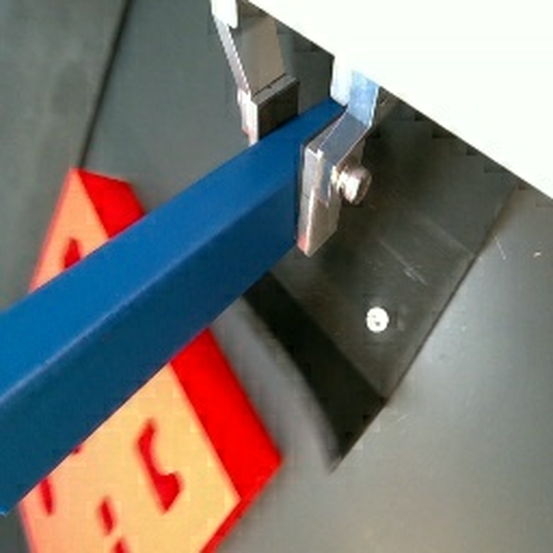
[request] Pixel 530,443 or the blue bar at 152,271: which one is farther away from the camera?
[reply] Pixel 530,443
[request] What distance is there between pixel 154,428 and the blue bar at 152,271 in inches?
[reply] 6 in
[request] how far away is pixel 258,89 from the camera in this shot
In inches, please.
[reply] 5 in
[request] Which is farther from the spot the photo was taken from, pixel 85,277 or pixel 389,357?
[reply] Pixel 389,357
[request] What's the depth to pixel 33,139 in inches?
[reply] 13 in
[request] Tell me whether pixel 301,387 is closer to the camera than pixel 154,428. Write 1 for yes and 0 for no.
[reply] 1
